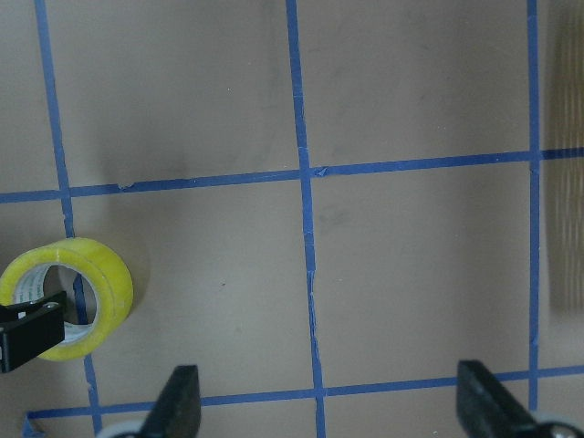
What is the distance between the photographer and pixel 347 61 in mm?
422

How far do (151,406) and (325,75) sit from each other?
1.313 feet

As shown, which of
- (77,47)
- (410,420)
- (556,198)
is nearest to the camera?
(77,47)

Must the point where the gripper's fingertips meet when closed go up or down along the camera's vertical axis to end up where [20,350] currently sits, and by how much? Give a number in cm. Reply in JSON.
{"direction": "down", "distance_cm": 2.9}

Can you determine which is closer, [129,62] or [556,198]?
[129,62]

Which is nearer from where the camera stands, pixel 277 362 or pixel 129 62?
pixel 129 62

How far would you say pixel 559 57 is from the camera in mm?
426

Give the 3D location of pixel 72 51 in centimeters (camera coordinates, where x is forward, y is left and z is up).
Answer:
(41.6, 21.8, 16.5)

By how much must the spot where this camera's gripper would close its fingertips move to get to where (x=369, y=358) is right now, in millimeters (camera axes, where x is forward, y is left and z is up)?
(304, -70, -95)

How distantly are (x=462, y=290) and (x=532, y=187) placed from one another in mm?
130

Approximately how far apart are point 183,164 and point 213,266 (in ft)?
0.362

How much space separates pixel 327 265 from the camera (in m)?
0.450

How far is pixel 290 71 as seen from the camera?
423mm

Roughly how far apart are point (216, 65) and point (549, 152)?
352 millimetres

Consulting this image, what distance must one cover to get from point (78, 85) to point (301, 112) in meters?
0.223

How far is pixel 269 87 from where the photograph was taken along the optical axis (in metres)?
0.424

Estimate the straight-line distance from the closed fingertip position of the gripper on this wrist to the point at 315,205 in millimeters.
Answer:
290

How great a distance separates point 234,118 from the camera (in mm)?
428

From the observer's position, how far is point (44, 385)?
0.461 m

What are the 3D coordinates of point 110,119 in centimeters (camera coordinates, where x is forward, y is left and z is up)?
(42.5, 18.3, 10.0)

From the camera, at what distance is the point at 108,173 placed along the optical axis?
1.419 ft

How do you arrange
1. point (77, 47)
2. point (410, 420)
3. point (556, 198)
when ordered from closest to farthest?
point (77, 47), point (556, 198), point (410, 420)

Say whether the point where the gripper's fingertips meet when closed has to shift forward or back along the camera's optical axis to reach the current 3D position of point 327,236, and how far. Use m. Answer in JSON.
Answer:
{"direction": "forward", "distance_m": 0.285}

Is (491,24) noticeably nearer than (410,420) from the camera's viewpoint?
Yes

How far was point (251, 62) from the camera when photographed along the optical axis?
0.421 metres

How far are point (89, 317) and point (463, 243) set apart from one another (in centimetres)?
40.4

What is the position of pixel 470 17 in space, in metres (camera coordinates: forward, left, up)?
(0.419, -0.175, 0.200)
